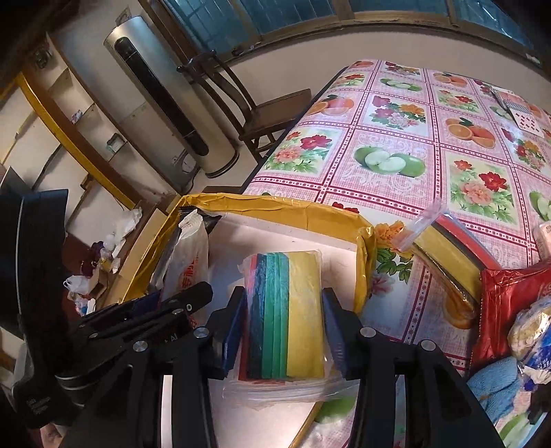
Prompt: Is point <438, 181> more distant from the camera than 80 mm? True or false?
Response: true

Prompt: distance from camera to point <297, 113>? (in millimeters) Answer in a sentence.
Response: The z-distance from the camera to point <297, 113> is 942 mm.

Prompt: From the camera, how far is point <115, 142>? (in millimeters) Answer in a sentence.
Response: From the viewpoint of this photo, point <115, 142> is 1182 mm away.

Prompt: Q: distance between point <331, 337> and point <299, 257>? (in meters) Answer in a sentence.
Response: Going straight from point <331, 337> to point <299, 257> covers 0.050 m.

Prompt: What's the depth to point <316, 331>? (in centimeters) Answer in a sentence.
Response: The distance between the lens and point <316, 331> is 9.6 cm.

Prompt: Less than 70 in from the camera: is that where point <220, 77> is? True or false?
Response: true

